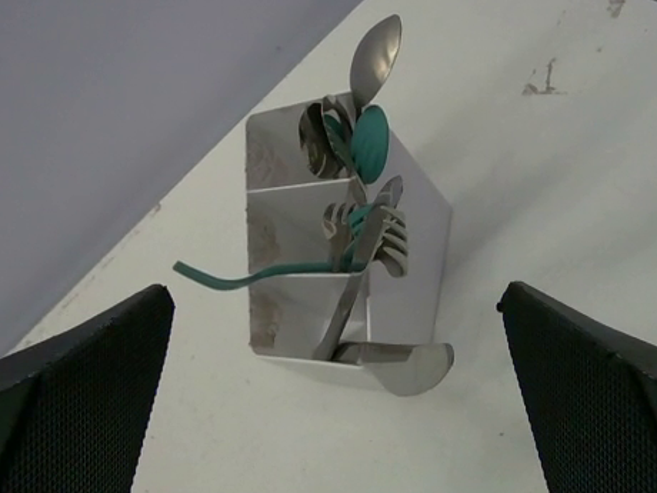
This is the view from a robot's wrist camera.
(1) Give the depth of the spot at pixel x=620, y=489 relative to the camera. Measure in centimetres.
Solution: roughly 9.1 cm
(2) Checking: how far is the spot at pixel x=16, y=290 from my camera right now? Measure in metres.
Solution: roughly 0.685 m
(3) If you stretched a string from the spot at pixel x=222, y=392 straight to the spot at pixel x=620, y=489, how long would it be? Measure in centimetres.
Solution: roughly 40.7 cm
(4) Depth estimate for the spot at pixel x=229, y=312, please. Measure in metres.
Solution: roughly 0.502 m
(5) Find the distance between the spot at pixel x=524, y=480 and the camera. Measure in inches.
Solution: roughly 12.2 in
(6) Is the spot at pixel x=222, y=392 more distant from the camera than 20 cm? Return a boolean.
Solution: true
